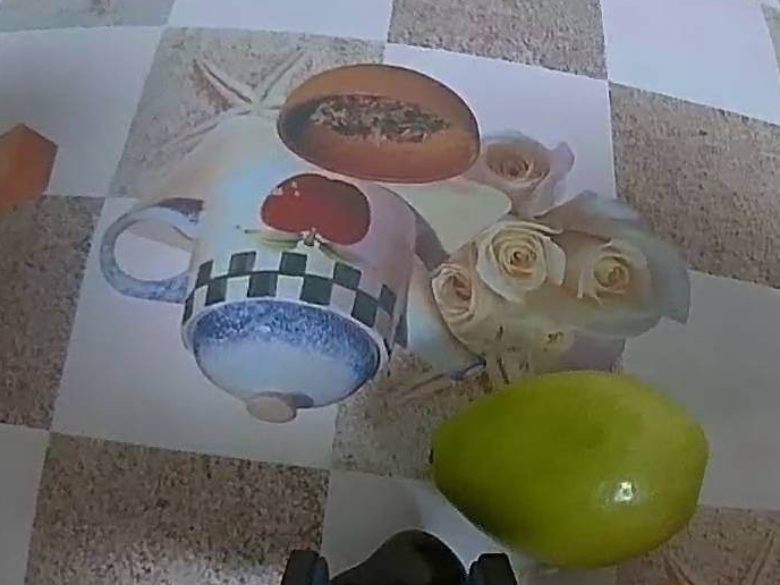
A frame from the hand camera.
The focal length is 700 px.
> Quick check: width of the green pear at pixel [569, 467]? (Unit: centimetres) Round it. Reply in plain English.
The green pear at pixel [569, 467] measures 4 cm across.
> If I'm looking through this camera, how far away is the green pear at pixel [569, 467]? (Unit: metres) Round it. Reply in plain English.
In this image, the depth of the green pear at pixel [569, 467] is roughly 0.12 m.
